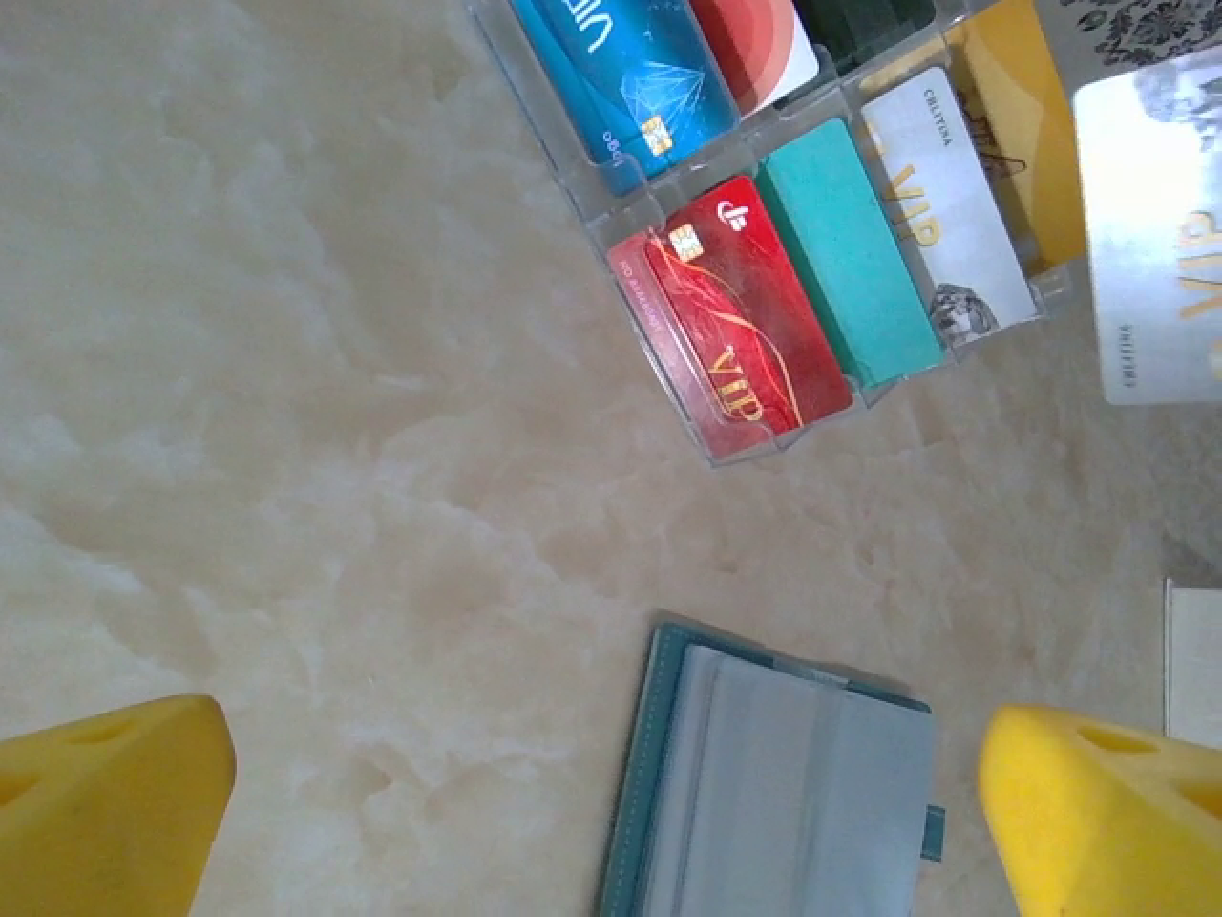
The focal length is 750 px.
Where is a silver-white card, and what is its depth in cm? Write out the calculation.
Location: (1156, 230)
Edges: (1146, 67), (1146, 404)
Apparent size = 404 − 67 = 337 px
Physical size ≈ 8.5 cm
Distance = focal length × physical size / apparent size = 750 × 8.5 / 337 = 18.9 cm
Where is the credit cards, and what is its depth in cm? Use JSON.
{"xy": [745, 325], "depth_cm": 25.5}
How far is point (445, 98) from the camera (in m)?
0.234
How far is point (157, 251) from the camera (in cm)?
18.3
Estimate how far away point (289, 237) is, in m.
0.202
